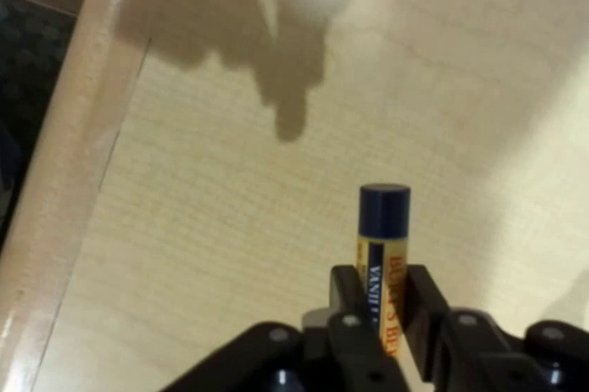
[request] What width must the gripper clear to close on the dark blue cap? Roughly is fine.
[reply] 15 millimetres
